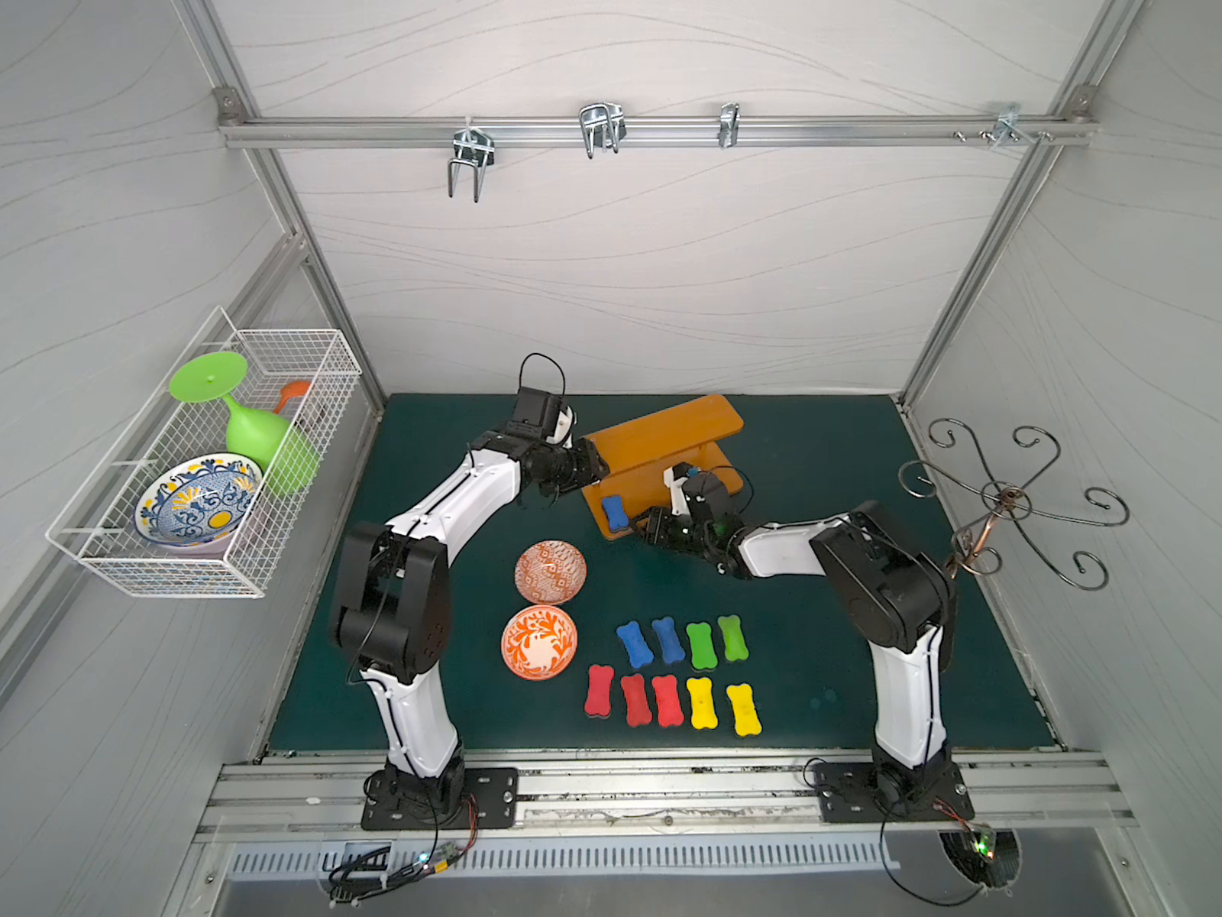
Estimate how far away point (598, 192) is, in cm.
91.9
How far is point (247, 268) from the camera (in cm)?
84.9
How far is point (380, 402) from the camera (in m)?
1.243
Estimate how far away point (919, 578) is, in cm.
55.7
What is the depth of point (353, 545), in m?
0.503
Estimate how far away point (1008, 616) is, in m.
0.973
